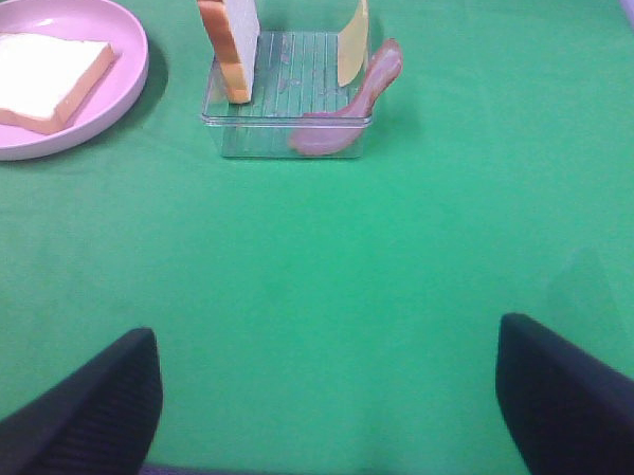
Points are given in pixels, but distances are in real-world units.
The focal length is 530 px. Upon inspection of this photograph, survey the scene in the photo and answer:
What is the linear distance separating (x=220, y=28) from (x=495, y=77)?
9.85 inches

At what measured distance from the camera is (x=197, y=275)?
371mm

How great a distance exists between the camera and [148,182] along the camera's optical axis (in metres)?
0.42

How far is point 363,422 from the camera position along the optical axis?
1.033 feet

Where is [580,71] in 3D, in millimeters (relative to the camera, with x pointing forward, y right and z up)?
(484, 242, 152)

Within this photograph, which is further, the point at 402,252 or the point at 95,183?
the point at 95,183

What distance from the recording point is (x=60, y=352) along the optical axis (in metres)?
0.34

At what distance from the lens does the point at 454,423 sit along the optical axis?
31.4 centimetres

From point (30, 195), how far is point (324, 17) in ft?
1.06

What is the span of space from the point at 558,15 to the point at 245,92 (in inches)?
12.98

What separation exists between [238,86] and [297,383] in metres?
0.26

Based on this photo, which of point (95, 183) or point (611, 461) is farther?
point (95, 183)

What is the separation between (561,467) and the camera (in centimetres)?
9.6

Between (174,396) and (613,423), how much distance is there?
0.29 metres

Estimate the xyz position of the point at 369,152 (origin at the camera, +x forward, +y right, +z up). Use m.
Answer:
(0.432, 0.044, 0.070)

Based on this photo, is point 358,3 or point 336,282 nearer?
point 336,282

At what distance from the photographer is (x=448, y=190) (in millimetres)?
409

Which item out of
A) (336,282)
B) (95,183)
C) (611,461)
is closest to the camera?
(611,461)

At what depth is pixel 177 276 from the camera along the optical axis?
0.37m

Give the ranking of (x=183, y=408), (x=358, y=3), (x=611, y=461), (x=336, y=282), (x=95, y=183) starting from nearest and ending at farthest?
(x=611, y=461) < (x=183, y=408) < (x=336, y=282) < (x=95, y=183) < (x=358, y=3)

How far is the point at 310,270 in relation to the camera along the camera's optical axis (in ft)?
1.22

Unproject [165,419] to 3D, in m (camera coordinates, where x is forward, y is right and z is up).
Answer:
(0.318, -0.089, -0.107)

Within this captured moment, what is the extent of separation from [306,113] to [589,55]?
27.6 cm
